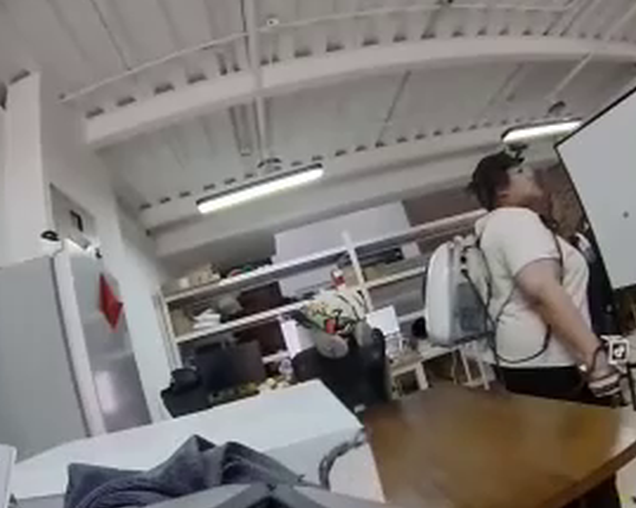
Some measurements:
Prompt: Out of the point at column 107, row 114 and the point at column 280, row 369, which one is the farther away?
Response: The point at column 280, row 369

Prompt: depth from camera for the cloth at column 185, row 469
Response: 0.5 ft

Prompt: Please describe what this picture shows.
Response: The picture shows a tilted view of a workroom in which a person wearing a light T-shirt and a backpack stands beside a brown table, with shelves along the back wall and lights on the ceiling.

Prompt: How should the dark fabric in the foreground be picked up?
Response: It should be grasped gently by a raised fold and lifted slowly so that it does not snag.

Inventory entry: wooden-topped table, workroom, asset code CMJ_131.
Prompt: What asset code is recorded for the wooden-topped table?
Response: The recorded asset code is CMJ_131.

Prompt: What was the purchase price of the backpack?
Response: The photo cannot show that.

